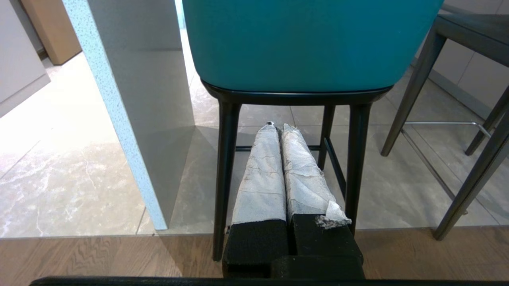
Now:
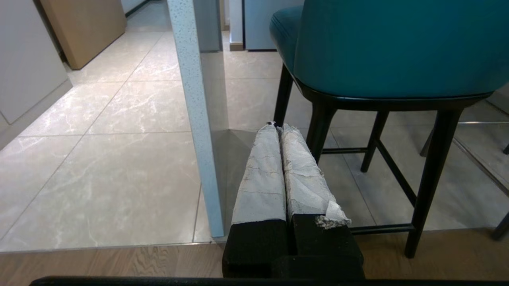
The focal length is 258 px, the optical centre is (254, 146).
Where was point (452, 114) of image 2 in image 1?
[363, 109]
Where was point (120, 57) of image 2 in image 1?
hidden
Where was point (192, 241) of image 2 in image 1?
[136, 233]
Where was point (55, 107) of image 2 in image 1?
[29, 101]
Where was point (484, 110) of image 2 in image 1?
[455, 112]
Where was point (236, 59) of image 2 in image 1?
hidden
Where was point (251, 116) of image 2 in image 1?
hidden
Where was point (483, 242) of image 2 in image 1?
[425, 241]
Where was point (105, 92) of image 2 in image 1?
[81, 87]
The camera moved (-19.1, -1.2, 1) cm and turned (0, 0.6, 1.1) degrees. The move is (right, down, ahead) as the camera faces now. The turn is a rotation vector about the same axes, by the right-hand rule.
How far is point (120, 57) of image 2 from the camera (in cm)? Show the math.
Same point in image 1: hidden, so can't triangulate
Depth ≈ 206.5 cm
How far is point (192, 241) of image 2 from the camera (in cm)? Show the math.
Same point in image 1: (136, 233)
Lens distortion: small
Corrected for the turn = (136, 233) rotated by (0, -0.6, -1.1) degrees = (134, 236)
Shift in x = 134 - 192 = -58 px
Pixels from centre = 134 - 254 = -120 px
Depth = (focal length * move right - pixels from centre * move ahead) / shift = (258 * (-19.1) - (-120) * 1) / (-58) = (-4927.8 - (-120)) / (-58) = -4807.8 / (-58) = 82.9 cm
